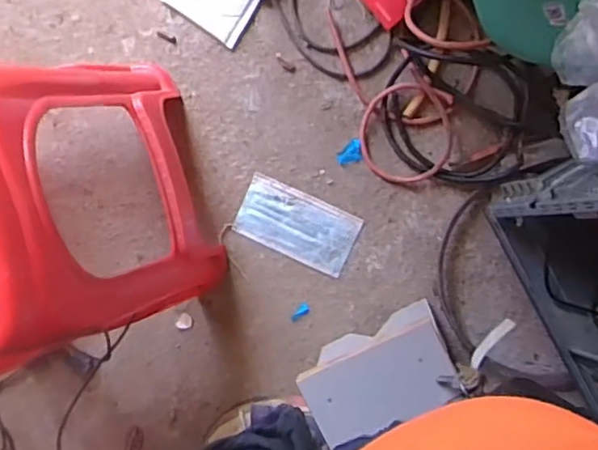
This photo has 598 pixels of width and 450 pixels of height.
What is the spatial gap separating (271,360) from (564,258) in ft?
1.462

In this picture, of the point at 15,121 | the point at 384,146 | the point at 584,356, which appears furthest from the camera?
the point at 384,146

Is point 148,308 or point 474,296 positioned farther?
point 474,296

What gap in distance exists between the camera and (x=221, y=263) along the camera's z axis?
90.8cm

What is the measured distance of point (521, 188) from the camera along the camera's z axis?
29.39 inches

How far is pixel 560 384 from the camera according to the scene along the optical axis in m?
0.855

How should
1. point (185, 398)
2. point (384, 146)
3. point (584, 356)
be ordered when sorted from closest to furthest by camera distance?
1. point (584, 356)
2. point (384, 146)
3. point (185, 398)

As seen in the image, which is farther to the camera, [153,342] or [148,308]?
[153,342]

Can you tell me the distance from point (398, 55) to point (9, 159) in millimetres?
526

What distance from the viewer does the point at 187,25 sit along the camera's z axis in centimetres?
87.5

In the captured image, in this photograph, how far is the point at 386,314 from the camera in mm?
905

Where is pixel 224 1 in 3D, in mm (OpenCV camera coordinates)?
(-107, -319, 864)

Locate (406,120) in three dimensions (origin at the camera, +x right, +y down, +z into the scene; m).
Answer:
(0.153, -0.149, 0.866)

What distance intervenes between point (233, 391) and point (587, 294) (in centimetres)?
53.1

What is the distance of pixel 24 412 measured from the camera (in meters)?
1.007

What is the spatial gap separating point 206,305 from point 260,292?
86 mm

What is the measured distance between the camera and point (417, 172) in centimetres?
86.2

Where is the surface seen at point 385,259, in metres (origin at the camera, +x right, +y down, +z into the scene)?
(0.127, 0.050, 0.887)

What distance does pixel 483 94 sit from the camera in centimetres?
84.2

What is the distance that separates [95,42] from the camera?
2.960 feet

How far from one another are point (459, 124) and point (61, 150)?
1.942ft

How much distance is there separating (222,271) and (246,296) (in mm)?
53

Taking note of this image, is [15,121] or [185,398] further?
[185,398]
